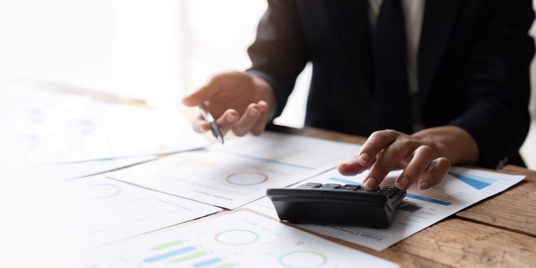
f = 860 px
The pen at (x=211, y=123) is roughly 0.4 inches across.
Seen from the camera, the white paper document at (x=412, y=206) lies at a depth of 35.6 inches.
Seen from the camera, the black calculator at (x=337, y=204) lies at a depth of 32.7 inches.
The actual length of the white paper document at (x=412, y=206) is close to 11.7 inches.
